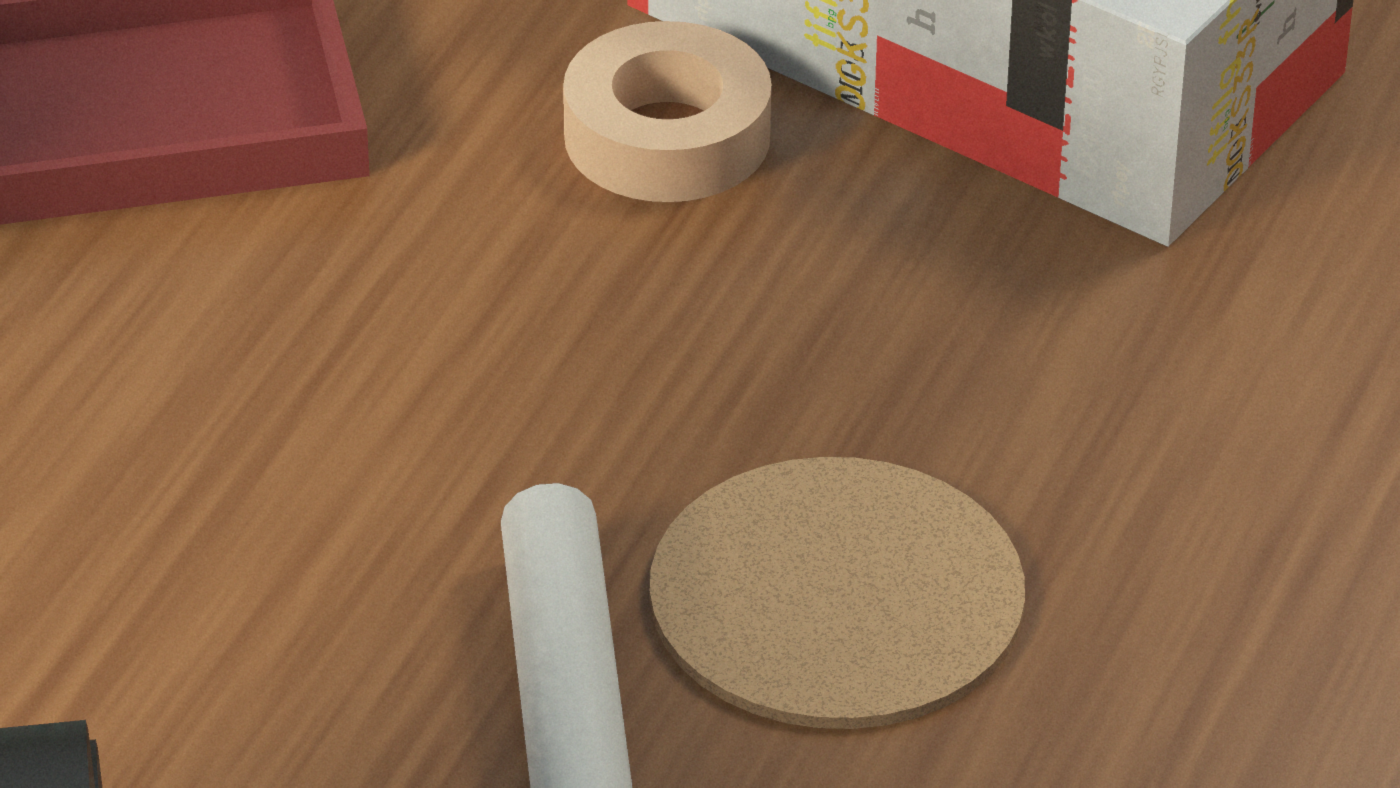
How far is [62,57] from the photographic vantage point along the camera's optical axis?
147.3 cm

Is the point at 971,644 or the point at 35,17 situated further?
the point at 35,17

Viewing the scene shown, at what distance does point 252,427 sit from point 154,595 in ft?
0.225

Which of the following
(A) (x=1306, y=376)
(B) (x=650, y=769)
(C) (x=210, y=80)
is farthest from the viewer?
(C) (x=210, y=80)

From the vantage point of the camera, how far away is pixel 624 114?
1429mm

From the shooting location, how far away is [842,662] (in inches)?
50.61

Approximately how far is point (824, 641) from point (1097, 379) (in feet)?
0.431

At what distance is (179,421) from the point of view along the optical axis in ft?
4.458

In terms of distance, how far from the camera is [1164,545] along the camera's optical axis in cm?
132.5

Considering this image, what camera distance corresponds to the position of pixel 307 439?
1354 millimetres

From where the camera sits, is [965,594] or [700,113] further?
[700,113]

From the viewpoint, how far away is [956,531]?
1322 mm

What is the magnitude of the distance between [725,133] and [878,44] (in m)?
0.054

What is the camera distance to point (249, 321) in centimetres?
139.0

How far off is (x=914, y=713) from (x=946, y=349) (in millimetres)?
143

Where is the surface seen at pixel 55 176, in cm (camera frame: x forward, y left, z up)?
(141.3, 18.1, 6.1)

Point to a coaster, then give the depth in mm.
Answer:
(837, 592), 1305 mm

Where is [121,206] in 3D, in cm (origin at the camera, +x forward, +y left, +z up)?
(142.5, 16.4, 5.3)
